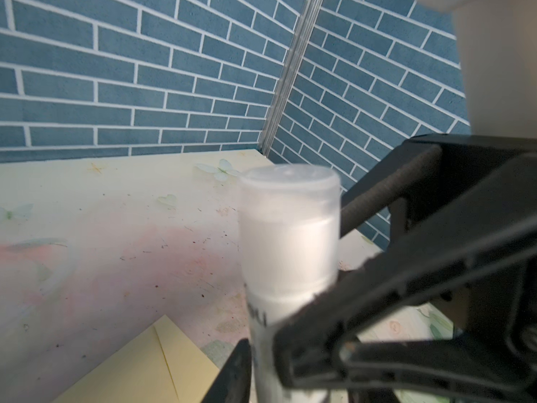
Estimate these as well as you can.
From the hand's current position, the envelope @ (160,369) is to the left.
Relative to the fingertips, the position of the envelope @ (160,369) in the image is lower.
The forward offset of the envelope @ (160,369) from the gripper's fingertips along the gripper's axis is 3.9 inches.
